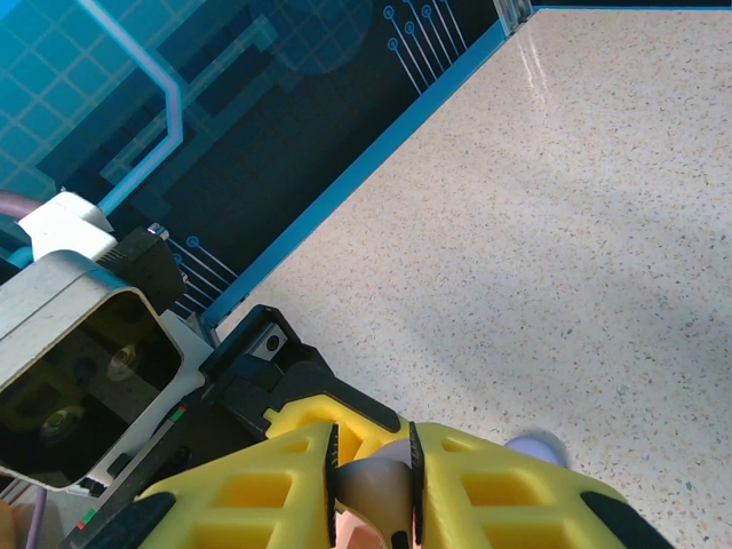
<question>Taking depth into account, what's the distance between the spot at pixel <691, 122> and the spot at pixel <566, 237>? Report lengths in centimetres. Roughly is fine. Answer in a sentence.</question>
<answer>Taking depth into account, the spot at pixel <691, 122> and the spot at pixel <566, 237> are 17 centimetres apart.</answer>
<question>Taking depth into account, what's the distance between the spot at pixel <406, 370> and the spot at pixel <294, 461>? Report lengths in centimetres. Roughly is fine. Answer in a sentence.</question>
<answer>Taking depth into account, the spot at pixel <406, 370> and the spot at pixel <294, 461> are 39 centimetres apart.</answer>
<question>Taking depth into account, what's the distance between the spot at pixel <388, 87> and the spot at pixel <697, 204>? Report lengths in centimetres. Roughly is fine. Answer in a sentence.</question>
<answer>Taking depth into account, the spot at pixel <388, 87> and the spot at pixel <697, 204> are 48 centimetres apart.</answer>
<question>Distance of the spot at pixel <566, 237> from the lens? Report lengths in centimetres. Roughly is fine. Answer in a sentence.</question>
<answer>Looking through the camera, the spot at pixel <566, 237> is about 44 centimetres away.</answer>
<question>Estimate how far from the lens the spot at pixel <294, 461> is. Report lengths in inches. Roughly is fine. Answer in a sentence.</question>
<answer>The distance from the camera to the spot at pixel <294, 461> is 3 inches.</answer>
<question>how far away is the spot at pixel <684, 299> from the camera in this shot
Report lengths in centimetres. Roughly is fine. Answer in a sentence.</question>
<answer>The camera is separated from the spot at pixel <684, 299> by 35 centimetres.</answer>
